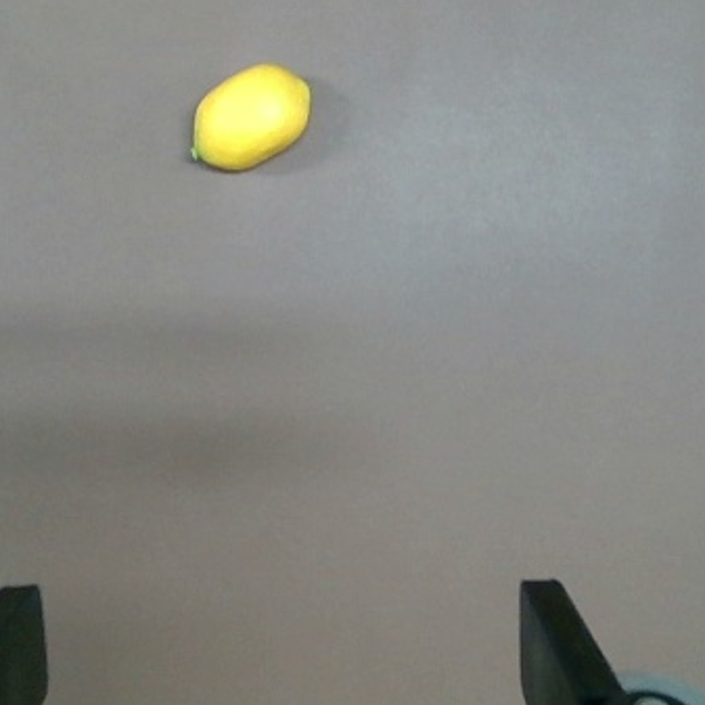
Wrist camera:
If the end effector wanted to touch the lemon @ (252, 118), how should it shift along each of its own axes?
A. right by 0.042 m, up by 0.134 m and forward by 0.385 m
B. right by 0.042 m, down by 0.134 m and forward by 0.385 m
C. left by 0.042 m, up by 0.134 m and forward by 0.385 m
D. left by 0.042 m, down by 0.134 m and forward by 0.385 m

C

